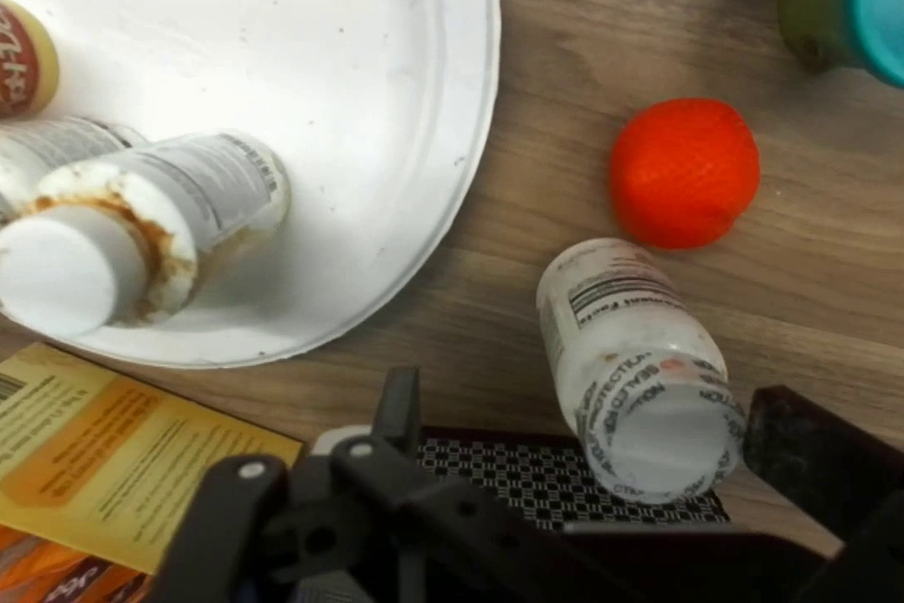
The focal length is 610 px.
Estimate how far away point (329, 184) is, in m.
0.21
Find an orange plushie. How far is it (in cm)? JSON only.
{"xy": [683, 172], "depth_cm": 16.8}
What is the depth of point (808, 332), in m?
0.23
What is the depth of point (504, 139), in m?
0.21
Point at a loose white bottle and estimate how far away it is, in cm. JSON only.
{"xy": [625, 336], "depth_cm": 15.1}
